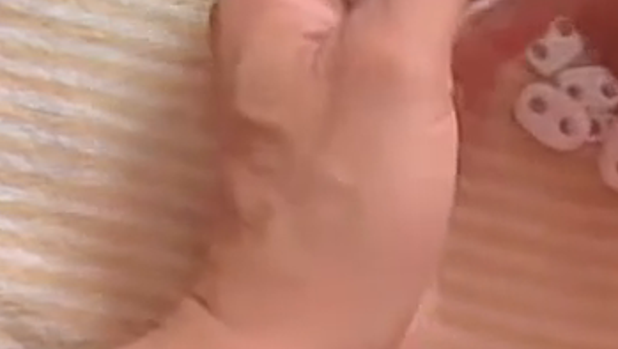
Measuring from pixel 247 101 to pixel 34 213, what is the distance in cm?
9.6

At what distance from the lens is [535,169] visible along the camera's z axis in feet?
1.173

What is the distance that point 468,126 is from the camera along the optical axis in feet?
1.155

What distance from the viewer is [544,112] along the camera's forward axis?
1.151ft

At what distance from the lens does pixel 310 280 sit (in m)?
0.251

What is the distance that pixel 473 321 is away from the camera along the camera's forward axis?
347 millimetres

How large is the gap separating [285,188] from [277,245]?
0.042 ft

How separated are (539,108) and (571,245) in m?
0.042

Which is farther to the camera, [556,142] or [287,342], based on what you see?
[556,142]

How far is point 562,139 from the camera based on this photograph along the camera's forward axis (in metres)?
0.351

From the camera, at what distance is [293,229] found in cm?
25.4

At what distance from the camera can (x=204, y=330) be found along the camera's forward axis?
0.257 metres

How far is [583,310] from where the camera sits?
1.172 feet

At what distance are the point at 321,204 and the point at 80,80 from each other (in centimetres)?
11.0

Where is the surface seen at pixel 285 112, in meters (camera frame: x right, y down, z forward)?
(-0.005, -0.013, 0.260)

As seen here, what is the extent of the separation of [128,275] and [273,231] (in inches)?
3.50

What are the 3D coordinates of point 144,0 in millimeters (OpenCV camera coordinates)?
(-47, -49, 338)

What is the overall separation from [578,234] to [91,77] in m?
0.150

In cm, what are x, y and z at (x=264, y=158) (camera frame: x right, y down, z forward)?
(-1.0, -0.4, 26.2)

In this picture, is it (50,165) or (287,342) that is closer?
(287,342)
